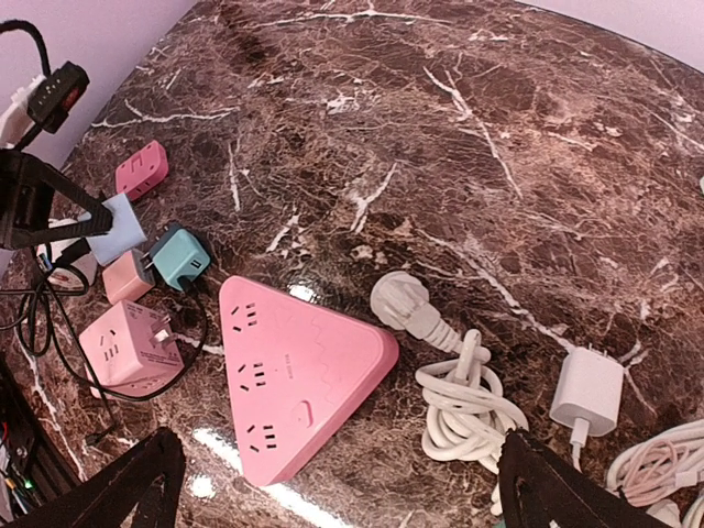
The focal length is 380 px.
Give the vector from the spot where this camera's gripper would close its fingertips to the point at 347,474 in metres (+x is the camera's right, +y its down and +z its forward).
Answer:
(0.003, 0.092, 0.138)

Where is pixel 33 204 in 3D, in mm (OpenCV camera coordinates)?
(-214, -42, 199)

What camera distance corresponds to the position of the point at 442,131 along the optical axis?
12.03 inches

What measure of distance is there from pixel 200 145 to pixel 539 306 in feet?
1.167

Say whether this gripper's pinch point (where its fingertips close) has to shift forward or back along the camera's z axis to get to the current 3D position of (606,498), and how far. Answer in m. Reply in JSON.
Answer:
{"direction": "back", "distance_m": 0.041}

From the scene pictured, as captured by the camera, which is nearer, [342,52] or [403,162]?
[403,162]

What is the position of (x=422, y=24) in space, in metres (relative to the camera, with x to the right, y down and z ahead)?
(0.092, -0.272, 0.362)

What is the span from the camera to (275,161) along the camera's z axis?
337mm

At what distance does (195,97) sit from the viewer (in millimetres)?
409

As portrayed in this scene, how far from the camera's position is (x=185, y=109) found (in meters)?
0.405

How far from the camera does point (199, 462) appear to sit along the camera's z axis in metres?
0.257

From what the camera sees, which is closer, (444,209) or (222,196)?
(444,209)

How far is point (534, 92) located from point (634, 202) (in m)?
0.138

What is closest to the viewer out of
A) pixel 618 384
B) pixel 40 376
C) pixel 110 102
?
pixel 618 384

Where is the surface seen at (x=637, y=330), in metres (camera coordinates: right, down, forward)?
(0.215, 0.048, 0.213)

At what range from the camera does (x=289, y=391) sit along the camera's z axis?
8.78 inches

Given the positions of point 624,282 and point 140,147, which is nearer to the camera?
point 624,282

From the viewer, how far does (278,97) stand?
0.368m

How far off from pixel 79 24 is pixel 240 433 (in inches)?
24.63

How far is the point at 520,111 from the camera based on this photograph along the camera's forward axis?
0.295 metres

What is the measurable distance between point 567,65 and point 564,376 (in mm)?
305

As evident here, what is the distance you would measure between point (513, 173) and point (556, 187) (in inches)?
1.47

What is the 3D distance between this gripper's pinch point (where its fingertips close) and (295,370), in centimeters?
13.6

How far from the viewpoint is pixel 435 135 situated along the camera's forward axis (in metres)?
0.306

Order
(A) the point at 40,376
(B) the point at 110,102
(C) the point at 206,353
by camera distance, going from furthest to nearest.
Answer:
(B) the point at 110,102 → (A) the point at 40,376 → (C) the point at 206,353

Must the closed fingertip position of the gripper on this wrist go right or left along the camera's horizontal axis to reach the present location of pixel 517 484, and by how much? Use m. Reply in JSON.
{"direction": "right", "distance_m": 0.047}
